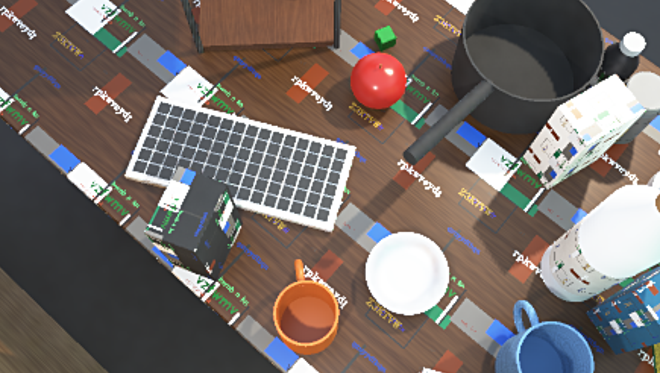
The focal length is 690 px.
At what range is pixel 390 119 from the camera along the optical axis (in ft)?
3.353

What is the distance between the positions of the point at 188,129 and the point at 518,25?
0.537 m

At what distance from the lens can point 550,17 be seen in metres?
1.029

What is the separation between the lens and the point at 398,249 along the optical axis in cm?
94.7

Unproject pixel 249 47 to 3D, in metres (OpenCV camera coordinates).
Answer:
(-0.123, -0.213, 1.056)

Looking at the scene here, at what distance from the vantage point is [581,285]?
2.793ft

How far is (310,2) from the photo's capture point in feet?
3.521

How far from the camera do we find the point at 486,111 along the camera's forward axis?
3.218ft

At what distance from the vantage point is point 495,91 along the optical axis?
92.1cm

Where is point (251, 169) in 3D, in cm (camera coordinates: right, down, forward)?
(-11.0, -2.5, 97.6)

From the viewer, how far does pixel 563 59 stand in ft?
3.456

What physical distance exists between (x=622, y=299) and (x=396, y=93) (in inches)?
16.01
